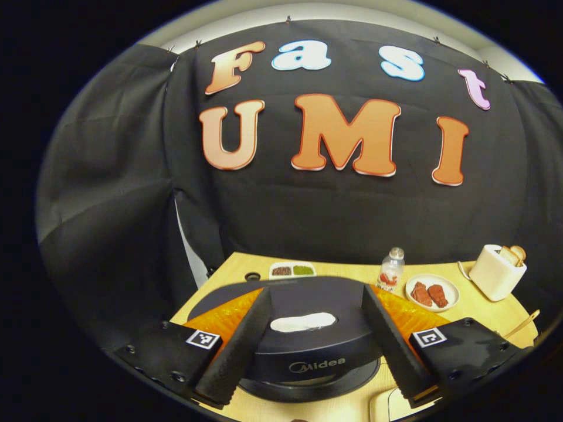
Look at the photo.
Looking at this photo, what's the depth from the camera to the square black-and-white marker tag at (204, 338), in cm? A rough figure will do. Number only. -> 7
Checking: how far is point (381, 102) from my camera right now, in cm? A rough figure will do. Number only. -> 46
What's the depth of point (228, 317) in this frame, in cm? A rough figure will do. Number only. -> 10
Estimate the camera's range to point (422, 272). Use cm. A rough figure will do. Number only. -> 52
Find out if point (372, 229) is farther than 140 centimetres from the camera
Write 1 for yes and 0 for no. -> 0
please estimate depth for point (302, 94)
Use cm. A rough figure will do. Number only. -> 54
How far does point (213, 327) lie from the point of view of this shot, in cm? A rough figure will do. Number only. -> 9
